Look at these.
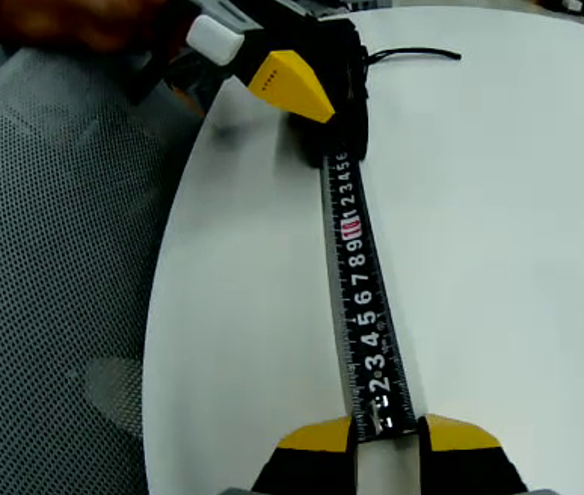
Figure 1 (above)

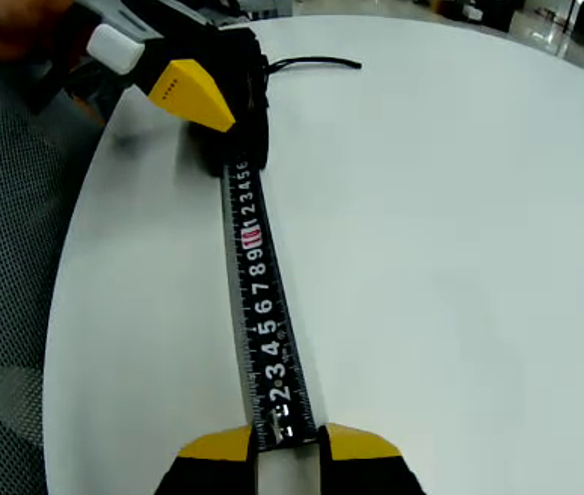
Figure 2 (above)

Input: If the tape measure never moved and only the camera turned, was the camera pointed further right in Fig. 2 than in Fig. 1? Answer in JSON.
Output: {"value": "yes"}
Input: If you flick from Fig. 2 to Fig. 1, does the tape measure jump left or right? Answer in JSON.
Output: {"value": "right"}
